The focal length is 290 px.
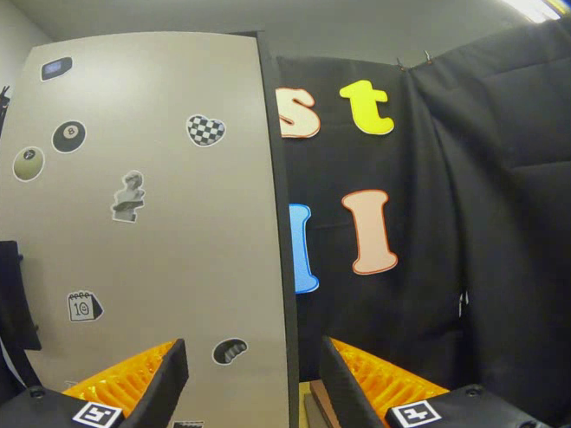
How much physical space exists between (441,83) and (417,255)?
0.781 m

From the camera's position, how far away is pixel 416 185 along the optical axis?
3.011 ft

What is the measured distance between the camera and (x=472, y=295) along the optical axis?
2.252 ft

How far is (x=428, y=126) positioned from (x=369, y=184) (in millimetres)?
393

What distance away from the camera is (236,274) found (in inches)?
12.02

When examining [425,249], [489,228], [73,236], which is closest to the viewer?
[73,236]

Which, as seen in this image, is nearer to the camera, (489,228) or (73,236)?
(73,236)

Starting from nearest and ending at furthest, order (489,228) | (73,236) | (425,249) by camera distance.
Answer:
(73,236)
(489,228)
(425,249)

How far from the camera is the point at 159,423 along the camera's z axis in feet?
0.237

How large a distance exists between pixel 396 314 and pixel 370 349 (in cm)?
16.1

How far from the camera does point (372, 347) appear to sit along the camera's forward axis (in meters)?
0.811

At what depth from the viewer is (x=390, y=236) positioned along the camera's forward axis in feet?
2.918

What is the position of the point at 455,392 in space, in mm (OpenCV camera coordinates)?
(66, 71, 67)

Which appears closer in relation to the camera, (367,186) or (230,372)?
(230,372)

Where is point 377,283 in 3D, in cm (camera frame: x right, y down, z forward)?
(30.8, 25.4, 85.4)

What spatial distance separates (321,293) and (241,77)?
0.704 metres

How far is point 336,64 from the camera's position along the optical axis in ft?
3.367

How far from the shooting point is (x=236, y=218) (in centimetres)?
31.4

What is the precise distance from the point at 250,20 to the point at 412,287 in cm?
143.5

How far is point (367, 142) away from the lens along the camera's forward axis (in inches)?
37.59

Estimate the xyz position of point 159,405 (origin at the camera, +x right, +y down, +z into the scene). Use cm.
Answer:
(-4.9, 8.9, 7.9)

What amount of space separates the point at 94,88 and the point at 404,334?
1.103 metres
